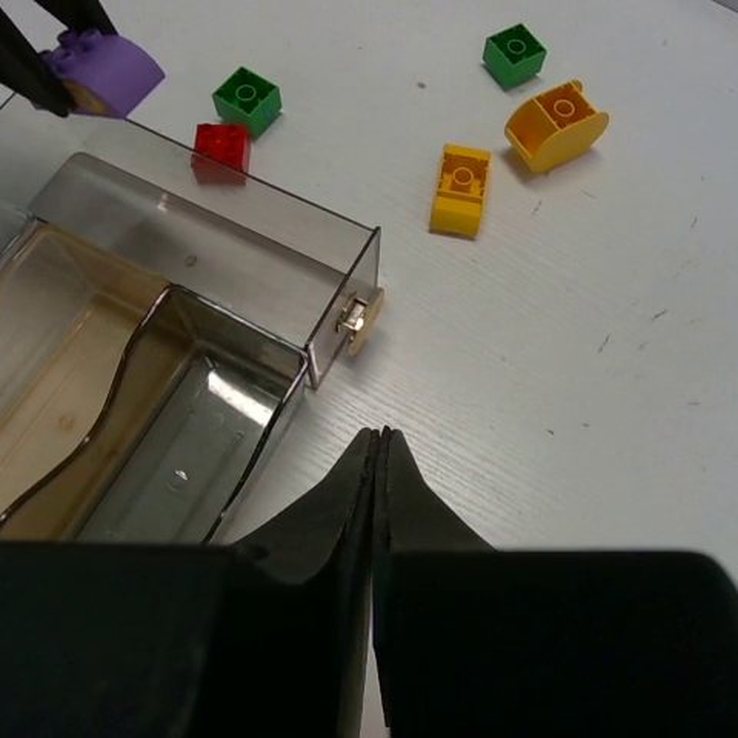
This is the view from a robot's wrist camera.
* **width across the green cube @ column 514, row 57 (m):** 0.04
* **the green cube @ column 514, row 57 distance to camera (m):** 0.43
